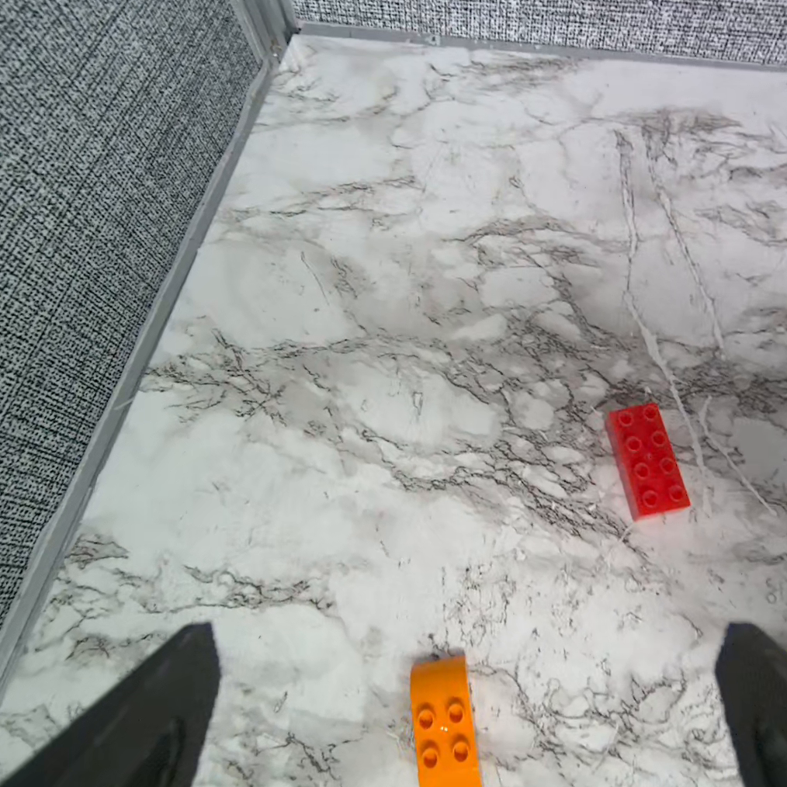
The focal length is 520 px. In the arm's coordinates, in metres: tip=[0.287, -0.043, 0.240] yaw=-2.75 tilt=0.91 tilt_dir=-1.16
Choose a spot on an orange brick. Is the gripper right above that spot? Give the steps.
Orange brick: pixel (449, 772)
Where the gripper would land: (468, 626)
Error right in the image ≈ -0.010 m
Error up in the image ≈ -0.062 m
Image right, in the arm's axes = (cos(yaw), sin(yaw)) = (cos(-2.75), sin(-2.75)) = (-0.924, -0.382)
Image up, in the arm's axes = (-sin(yaw), cos(yaw)) = (0.382, -0.924)
Move = error right · image right + error up · image up = -0.010 · (-0.924, -0.382) + (-0.062) · (0.382, -0.924) = (-0.014, 0.061) m
Target = tip + move = (0.287, -0.043) + (-0.014, 0.061) = (0.273, 0.018) m
Distance to move = √((-0.014)² + 0.061²) = 0.063 m
Lined up (within 0.02 m)? 0.063 ≥ 0.02, so no
